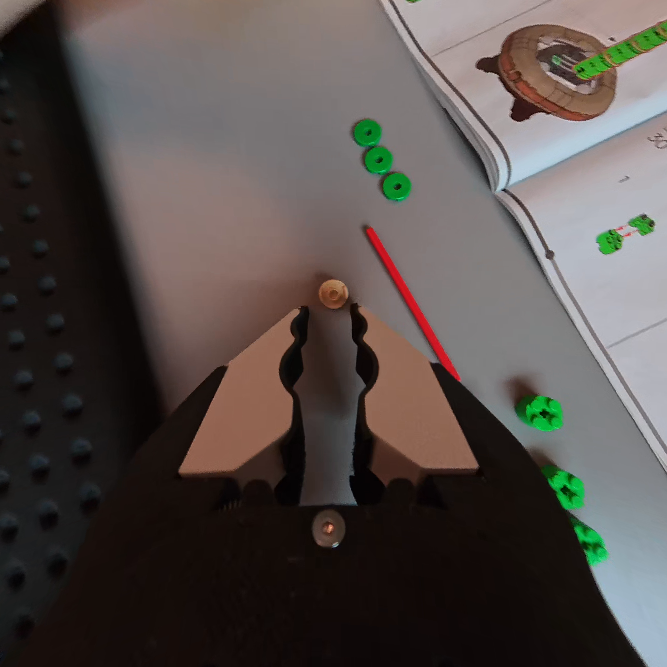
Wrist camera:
(1) Estimate the camera's range to the open instruction booklet @ [577, 162]. Give it in cm.
Solution: 15.5
(2) Roughly how far is the tan round plate @ [333, 293] from the red rod @ [411, 303] in the actual scene? Give it in cm.
Solution: 4.3
(3) What distance separates the red rod @ [411, 303] from the camera? Give it in cm.
Solution: 15.0
(4) does the tan round plate @ [333, 293] sit closer to the lens than pixel [228, 415] does
Solution: no
(5) Tell me the distance from the viewpoint to the black studded mat @ [32, 288]. Give it in cm.
Solution: 14.7
(6) What's the camera's distance to pixel [328, 248]? Give it in cm.
Solution: 16.1
(7) Is the distance from the camera to pixel [587, 119] smaller than the distance from the camera to pixel [579, 504]?
Solution: no
